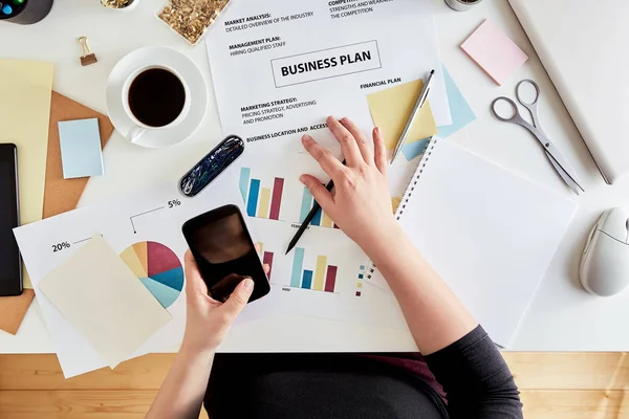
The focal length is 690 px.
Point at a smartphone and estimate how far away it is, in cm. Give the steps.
Location: (224, 252)
Endpoints: (202, 214), (252, 301)
Size in pixels = sqrt((252 - 202)^2 + (301 - 214)^2) = 100 px
True size ≈ 12.9 cm
Distance = focal length * true size / size in pixels = 690 * 12.9 / 100 = 89.0 cm
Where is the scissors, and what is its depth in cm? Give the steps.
Location: (539, 133)
Endpoints: (516, 86), (579, 191)
Size in pixels = sqrt((579 - 516)^2 + (191 - 86)^2) = 122 px
True size ≈ 16.3 cm
Distance = focal length * true size / size in pixels = 690 * 16.3 / 122 = 92.2 cm
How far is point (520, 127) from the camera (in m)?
0.932
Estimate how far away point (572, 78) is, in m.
0.897
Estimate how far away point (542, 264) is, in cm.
92.8
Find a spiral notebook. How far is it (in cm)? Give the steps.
Location: (482, 233)
Endpoints: (426, 151), (530, 300)
Size in pixels = sqrt((530 - 426)^2 + (300 - 151)^2) = 182 px
True size ≈ 24.3 cm
Distance = focal length * true size / size in pixels = 690 * 24.3 / 182 = 92.1 cm
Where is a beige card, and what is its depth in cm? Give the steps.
Location: (104, 301)
Endpoints: (67, 260), (143, 343)
Size in pixels = sqrt((143 - 67)^2 + (343 - 260)^2) = 113 px
True size ≈ 15.0 cm
Distance = focal length * true size / size in pixels = 690 * 15.0 / 113 = 91.6 cm
